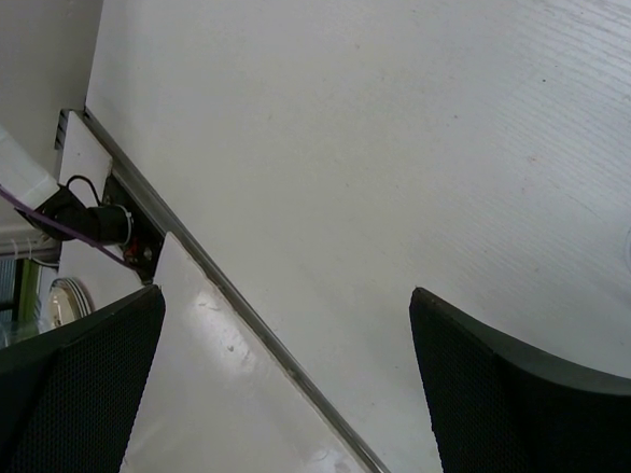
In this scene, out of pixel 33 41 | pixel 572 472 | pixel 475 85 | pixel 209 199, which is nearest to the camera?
pixel 572 472

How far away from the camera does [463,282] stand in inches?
13.23

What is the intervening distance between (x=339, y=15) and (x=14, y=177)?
17.16 inches

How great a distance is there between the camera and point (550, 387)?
6.5 cm

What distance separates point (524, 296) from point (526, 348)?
241mm

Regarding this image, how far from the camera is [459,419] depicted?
102 millimetres

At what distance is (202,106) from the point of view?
53.4 centimetres

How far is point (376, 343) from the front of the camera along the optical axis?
394 millimetres

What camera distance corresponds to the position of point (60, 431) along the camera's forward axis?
0.084 m

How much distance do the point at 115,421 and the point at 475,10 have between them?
34.3cm

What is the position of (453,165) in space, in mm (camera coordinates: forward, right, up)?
(334, 108, 56)

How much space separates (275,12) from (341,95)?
13.0 centimetres

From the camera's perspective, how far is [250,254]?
49.9 centimetres

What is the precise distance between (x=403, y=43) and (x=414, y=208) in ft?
0.447

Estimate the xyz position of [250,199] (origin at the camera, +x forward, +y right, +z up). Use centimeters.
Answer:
(49.0, -7.6, 4.2)

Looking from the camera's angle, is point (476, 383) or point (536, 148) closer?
point (476, 383)

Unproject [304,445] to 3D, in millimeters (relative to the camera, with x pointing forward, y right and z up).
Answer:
(460, -13, -232)

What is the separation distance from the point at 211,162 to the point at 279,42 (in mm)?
170

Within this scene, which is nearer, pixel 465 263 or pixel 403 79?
pixel 465 263

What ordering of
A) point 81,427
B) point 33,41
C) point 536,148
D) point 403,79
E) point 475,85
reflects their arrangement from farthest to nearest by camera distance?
point 33,41 → point 403,79 → point 475,85 → point 536,148 → point 81,427

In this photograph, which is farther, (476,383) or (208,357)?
(208,357)

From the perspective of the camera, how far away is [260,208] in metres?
0.482

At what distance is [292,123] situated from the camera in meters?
0.439
